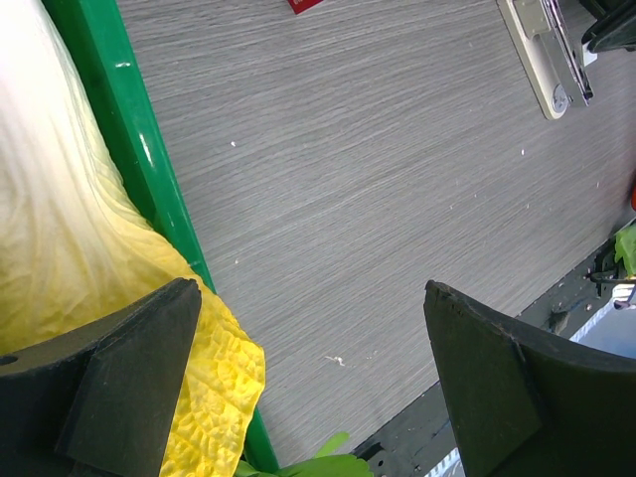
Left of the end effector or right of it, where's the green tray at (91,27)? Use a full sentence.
To grasp the green tray at (91,27), the jaws have to slide left.
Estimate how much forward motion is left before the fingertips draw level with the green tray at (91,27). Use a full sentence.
In the pointing direction, the distance still to close between the jaws and the green tray at (91,27) is 6.1 cm.
